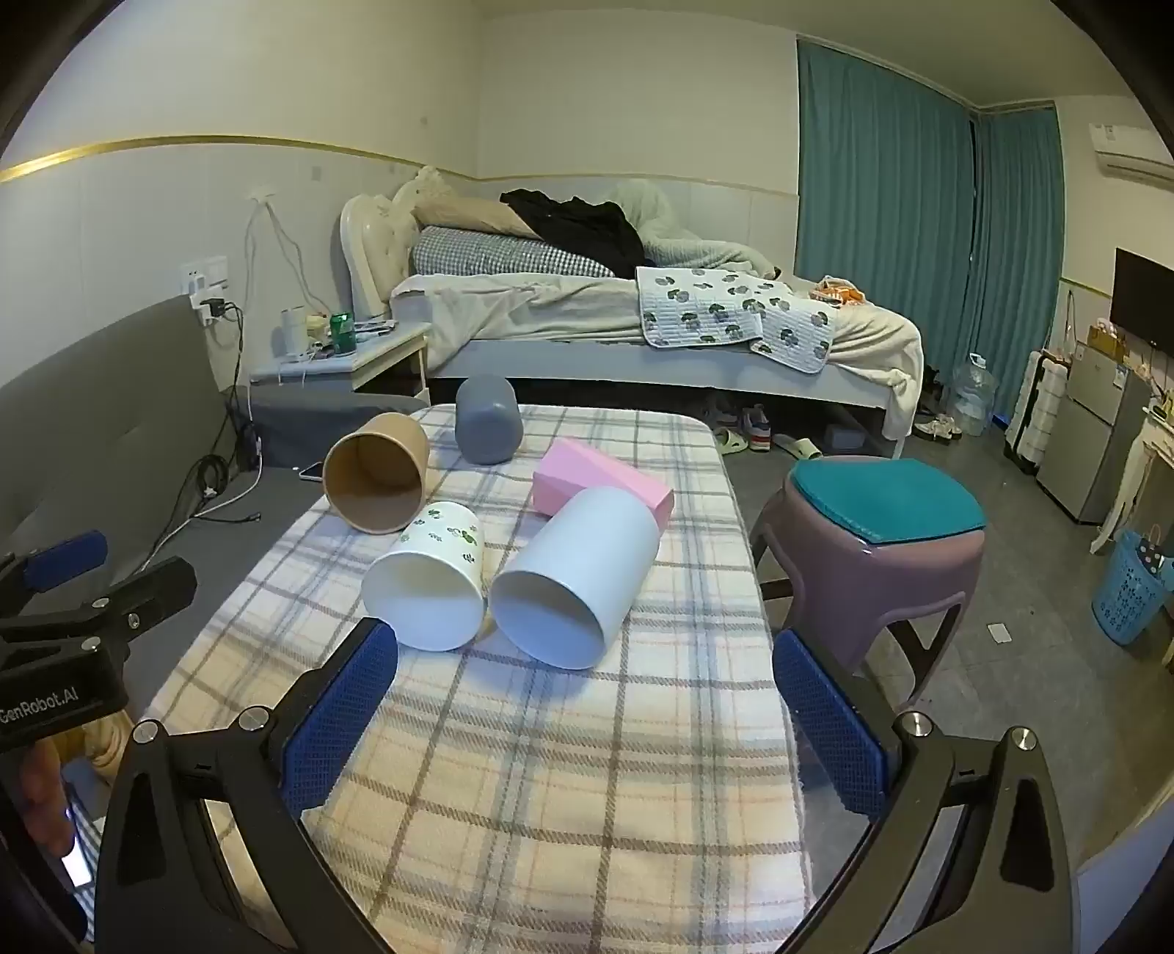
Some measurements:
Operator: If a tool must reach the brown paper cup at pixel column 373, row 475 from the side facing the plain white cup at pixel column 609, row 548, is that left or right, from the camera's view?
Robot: Right.
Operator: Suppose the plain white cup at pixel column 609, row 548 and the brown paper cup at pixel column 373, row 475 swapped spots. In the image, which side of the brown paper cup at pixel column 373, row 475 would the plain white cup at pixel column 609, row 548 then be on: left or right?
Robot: Left.
